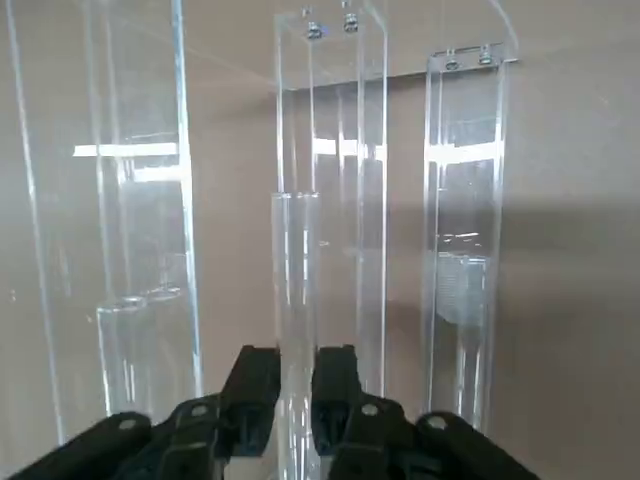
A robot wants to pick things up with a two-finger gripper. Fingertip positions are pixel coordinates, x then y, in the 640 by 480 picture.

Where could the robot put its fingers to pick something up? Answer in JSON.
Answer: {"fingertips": [[462, 89], [464, 29]]}

